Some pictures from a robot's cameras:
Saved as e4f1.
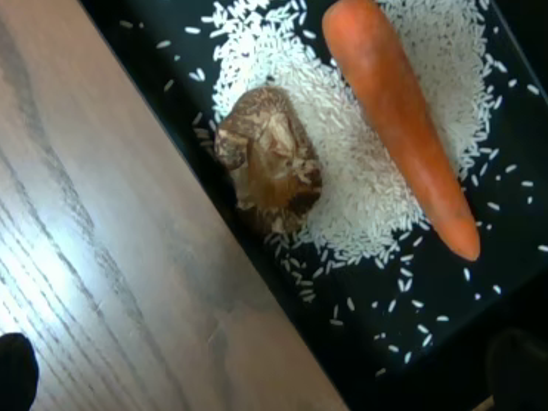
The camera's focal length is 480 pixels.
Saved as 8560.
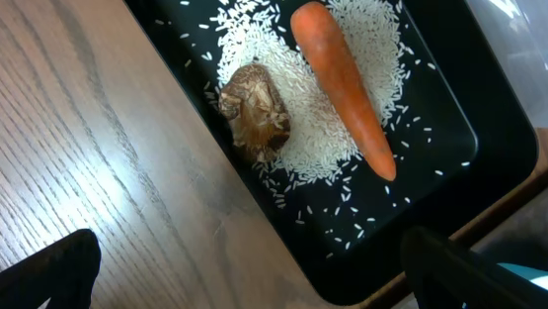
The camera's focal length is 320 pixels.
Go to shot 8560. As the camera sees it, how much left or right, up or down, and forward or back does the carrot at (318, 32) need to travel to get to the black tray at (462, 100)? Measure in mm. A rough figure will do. Right: 123 millimetres, down: 39 millimetres, forward: 43 millimetres.
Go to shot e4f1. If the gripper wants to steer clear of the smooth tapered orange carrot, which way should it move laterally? Left.
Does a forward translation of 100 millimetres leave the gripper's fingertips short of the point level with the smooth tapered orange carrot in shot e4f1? Yes.
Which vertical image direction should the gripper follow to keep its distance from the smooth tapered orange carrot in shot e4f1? Down.
